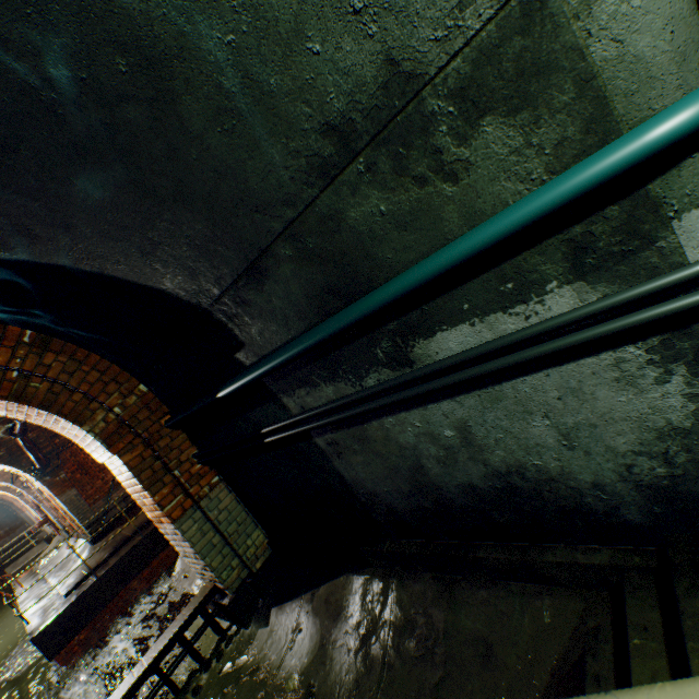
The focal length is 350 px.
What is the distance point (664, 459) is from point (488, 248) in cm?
131

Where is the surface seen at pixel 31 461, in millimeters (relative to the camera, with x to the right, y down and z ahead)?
(-9294, 3268, 10203)

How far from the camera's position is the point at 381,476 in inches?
109

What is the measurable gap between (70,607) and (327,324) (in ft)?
36.7

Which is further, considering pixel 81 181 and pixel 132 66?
pixel 81 181

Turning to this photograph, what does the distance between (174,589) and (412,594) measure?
16.5 ft

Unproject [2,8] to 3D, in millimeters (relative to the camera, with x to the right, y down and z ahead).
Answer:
(-1297, -1277, 1308)

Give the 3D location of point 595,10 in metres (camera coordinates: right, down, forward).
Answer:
(0.75, -1.03, 1.06)

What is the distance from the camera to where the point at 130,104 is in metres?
1.61

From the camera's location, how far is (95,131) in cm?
173

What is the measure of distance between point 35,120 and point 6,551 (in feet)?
124

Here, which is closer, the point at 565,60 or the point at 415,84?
the point at 565,60

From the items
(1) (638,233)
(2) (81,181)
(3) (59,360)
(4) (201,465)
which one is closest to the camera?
(1) (638,233)

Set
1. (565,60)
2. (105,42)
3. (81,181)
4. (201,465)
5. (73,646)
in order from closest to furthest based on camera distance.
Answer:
1. (565,60)
2. (105,42)
3. (81,181)
4. (201,465)
5. (73,646)

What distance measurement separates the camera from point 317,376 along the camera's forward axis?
257 cm

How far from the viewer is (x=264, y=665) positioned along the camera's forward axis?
3.45 metres

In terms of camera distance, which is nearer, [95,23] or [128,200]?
[95,23]

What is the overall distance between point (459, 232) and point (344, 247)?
23.9 inches

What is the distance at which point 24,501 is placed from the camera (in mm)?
17203

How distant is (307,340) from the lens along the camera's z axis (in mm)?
2234

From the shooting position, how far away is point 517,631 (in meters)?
2.22

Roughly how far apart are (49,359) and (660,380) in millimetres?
4797

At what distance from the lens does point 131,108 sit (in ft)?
5.33
